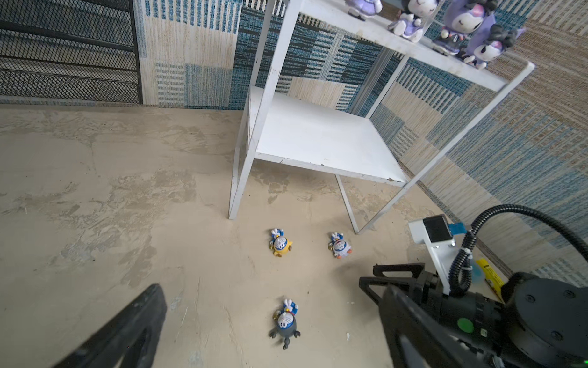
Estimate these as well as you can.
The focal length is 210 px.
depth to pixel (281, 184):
51.2 cm.
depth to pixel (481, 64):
27.7 cm.
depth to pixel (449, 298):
29.3 cm.
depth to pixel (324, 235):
46.6 cm.
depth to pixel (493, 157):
63.3 cm.
